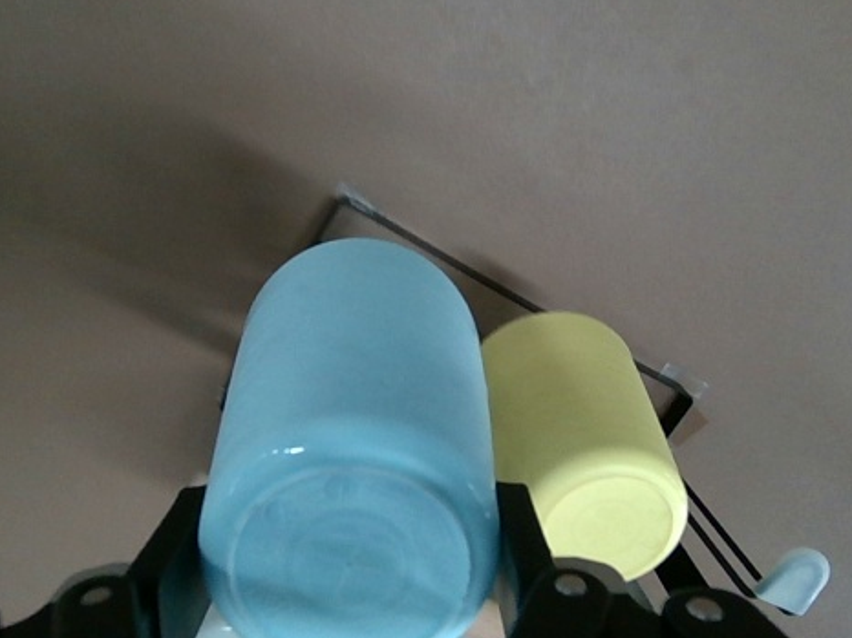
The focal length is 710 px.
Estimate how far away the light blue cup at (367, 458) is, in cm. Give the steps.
Real size ≈ 5.5 cm
Edge pixels: (214, 458), (490, 458)
Apparent size = 490 − 214 = 276 px
Depth = focal length × real size ÷ apparent size = 710 × 5.5 ÷ 276 = 14.1 cm
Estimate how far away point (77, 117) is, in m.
0.330
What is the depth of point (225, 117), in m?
0.336
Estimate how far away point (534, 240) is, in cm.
37.0
